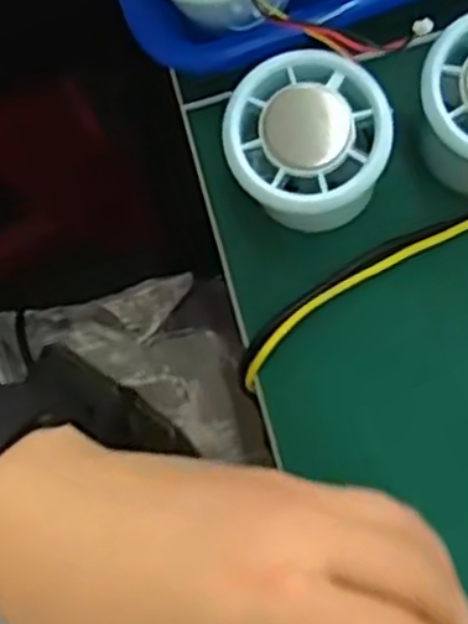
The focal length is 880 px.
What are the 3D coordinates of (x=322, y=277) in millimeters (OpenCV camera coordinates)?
(34, -13, 338)

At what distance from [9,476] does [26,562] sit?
0.024 meters

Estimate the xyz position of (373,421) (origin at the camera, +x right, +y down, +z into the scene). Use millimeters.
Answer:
(53, 41, 332)

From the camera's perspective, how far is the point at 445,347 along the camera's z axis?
13.06 inches

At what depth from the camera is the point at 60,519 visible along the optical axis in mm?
254

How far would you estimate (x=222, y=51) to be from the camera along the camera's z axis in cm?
32.7

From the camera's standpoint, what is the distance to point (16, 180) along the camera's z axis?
2.899ft

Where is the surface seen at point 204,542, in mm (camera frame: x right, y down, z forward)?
(-7, 60, 242)

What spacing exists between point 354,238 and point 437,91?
7.2 centimetres

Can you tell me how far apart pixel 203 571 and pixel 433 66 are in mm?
175

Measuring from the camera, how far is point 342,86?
0.298 meters

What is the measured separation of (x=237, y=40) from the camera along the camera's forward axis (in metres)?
0.327

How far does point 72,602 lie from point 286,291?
0.140 metres

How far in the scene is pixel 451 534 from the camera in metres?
0.328

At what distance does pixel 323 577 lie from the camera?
0.784ft

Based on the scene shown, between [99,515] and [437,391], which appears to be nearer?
[99,515]

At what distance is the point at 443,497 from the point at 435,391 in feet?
0.126

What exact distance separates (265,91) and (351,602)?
165 mm

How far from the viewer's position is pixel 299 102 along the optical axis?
11.68 inches

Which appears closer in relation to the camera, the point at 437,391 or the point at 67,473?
the point at 67,473
